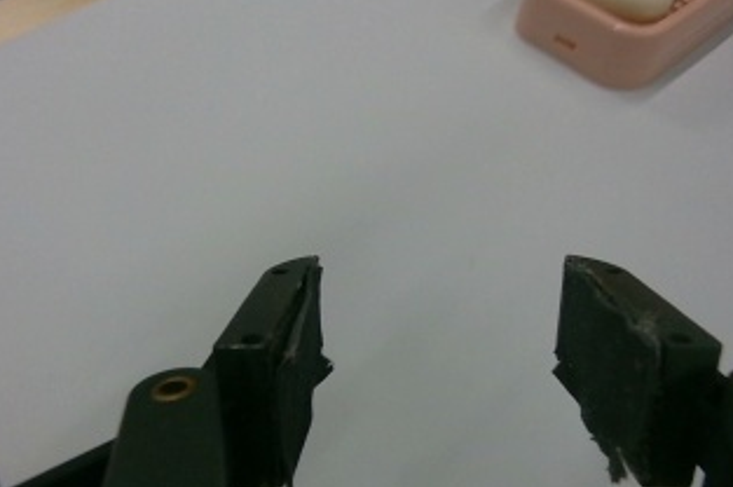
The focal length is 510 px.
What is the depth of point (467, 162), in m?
0.249
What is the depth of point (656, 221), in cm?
22.9
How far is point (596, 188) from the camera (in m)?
0.239
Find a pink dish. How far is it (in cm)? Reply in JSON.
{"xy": [617, 38], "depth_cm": 24.9}
